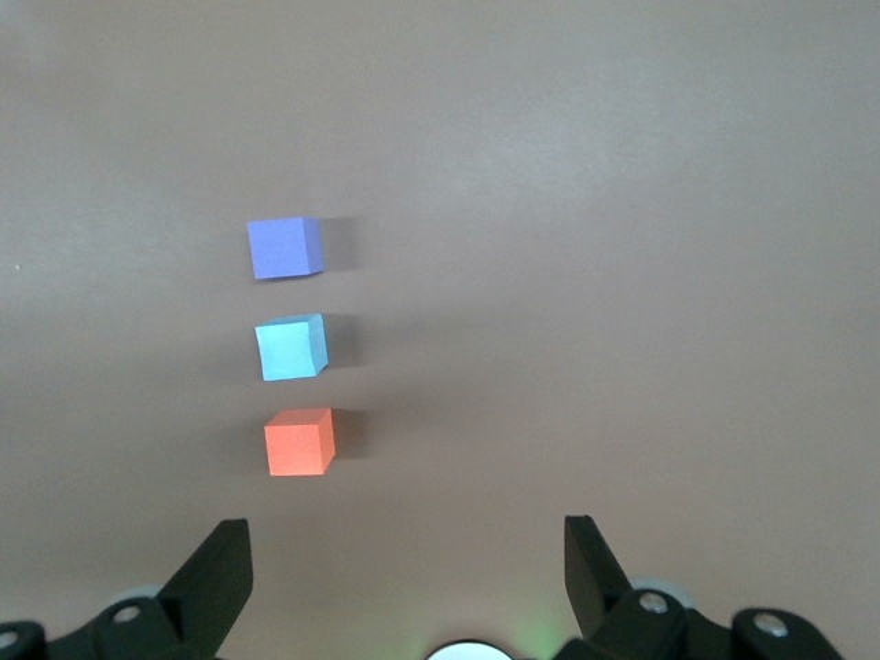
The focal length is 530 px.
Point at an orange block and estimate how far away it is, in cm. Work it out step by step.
Location: (300, 447)
Edge pixels: (267, 444), (333, 440)
Size in pixels = sqrt((333 - 267)**2 + (444 - 440)**2) = 66 px
Actual size ~ 7.5 cm
Distance = focal length * actual size / size in pixels = 530 * 7.5 / 66 = 60.2 cm
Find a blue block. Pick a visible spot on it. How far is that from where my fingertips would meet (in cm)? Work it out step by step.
Where the fingertips would meet: at (408, 525), depth ~ 16.4 cm
Blue block: at (292, 343), depth ~ 56.9 cm
Ahead = object depth - fingertip depth = 56.9 - 16.4 = 40.5 cm
Right of the fingertips ~ -15.1 cm
Down from the fingertips ~ -4.8 cm
Total distance = sqrt(ahead**2 + right**2 + down**2) = sqrt(40.5**2 + (-15.1)**2 + (-4.8)**2) = 43.5 cm
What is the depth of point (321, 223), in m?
0.609
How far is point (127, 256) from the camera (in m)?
0.628
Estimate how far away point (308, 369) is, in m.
0.572
